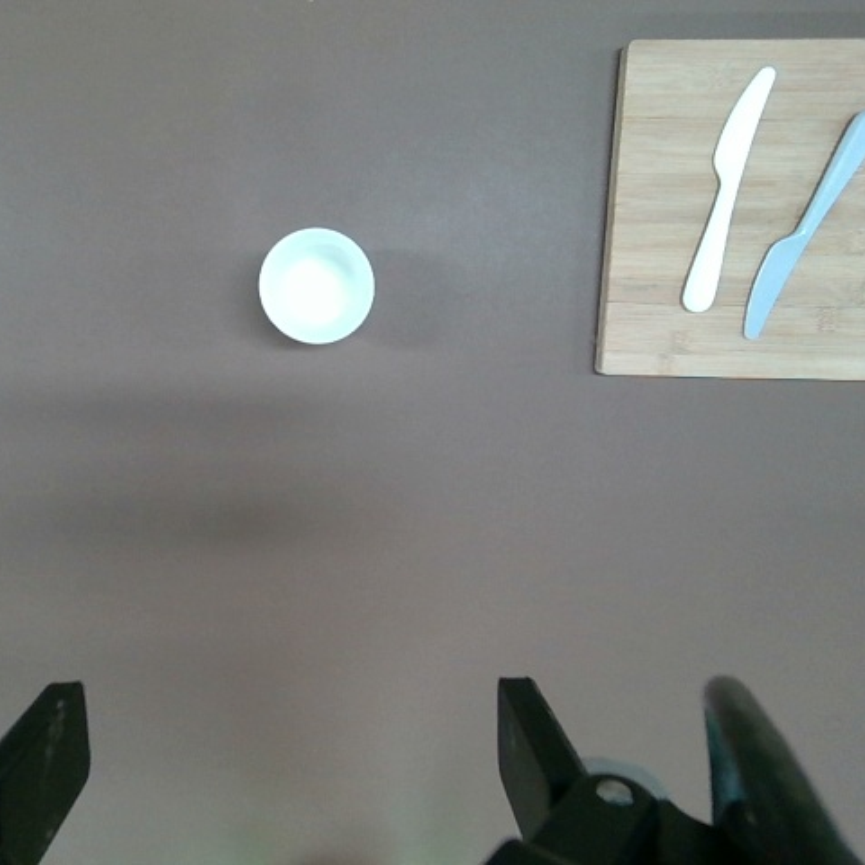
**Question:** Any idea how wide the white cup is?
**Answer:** Approx. 0.076 metres

